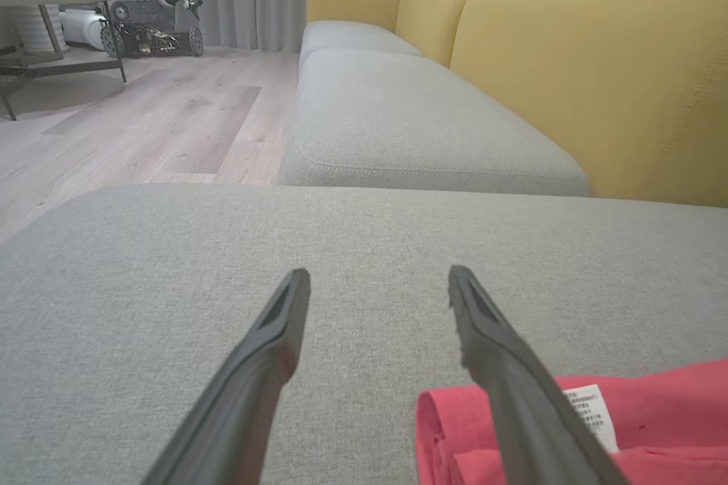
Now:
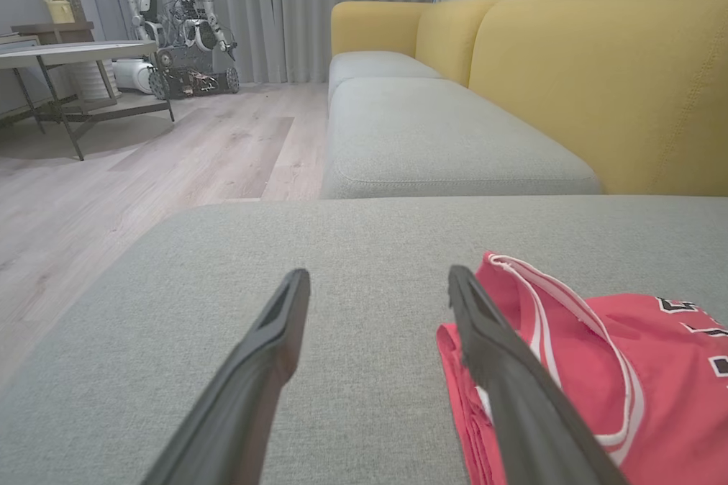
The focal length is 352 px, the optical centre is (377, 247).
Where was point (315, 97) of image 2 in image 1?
[286, 67]
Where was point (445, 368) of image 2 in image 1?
[417, 458]
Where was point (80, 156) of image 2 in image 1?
[12, 115]
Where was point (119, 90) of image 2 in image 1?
[67, 43]
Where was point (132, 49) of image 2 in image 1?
out of view
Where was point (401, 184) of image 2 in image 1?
[371, 171]
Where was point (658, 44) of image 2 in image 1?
[665, 33]
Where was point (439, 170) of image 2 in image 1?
[416, 158]
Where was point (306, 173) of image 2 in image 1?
[270, 150]
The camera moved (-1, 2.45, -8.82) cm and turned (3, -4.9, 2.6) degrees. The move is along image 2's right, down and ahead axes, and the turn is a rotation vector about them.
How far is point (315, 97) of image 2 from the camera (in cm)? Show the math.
Same point in image 1: (286, 67)
Lens distortion: small
Without the rotation = (286, 67) rotated by (-3, 4.9, -2.6) degrees = (312, 96)
Shift in x = 312 − 315 = -3 px, too small to triangulate
Estimated depth ≈ 291.6 cm
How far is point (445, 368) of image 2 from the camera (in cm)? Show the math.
Same point in image 1: (417, 458)
Lens distortion: small
Without the rotation = (417, 458) rotated by (-3, 4.9, -2.6) degrees = (460, 484)
Shift in y = 484 − 368 = 116 px
Pixels from centre = 484 − 247 = 237 px
Depth = (focal length × move down − pixels from centre × move ahead) ÷ shift = (352 × 2.45 − 237 × (-8.82)) ÷ 116 = (862.4 − (-2090.34)) ÷ 116 = 2952.74 ÷ 116 = 25.5 cm
